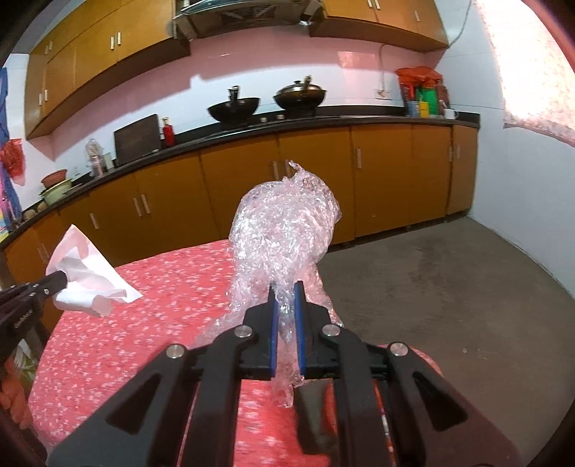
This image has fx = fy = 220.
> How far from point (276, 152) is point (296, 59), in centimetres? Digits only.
91.4
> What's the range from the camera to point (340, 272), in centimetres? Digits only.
115.2
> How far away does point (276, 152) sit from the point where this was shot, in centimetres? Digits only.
100.2
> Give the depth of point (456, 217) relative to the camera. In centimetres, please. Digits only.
141.3
